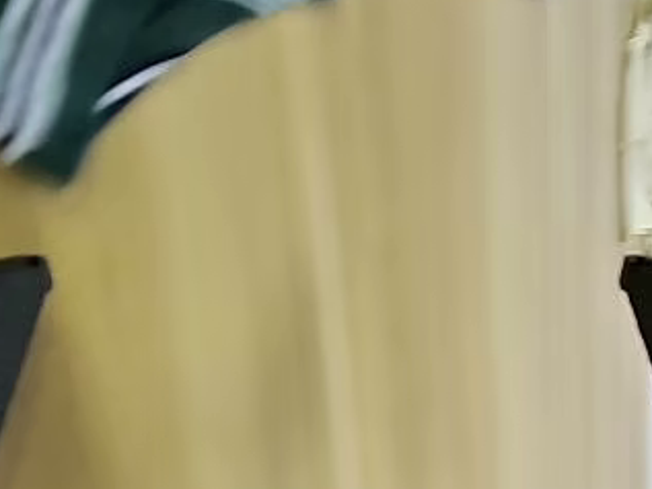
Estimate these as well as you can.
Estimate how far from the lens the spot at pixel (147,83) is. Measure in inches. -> about 4.9in
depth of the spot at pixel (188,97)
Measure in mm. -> about 135mm
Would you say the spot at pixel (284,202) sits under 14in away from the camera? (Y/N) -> Y
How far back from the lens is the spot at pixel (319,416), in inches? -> about 7.5in
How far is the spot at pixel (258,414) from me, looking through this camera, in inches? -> about 6.5in
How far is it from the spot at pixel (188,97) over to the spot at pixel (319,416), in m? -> about 0.104m
